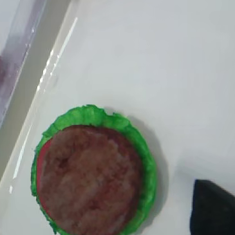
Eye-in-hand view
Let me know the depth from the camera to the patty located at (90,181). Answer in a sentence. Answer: It's roughly 24.4 centimetres from the lens.
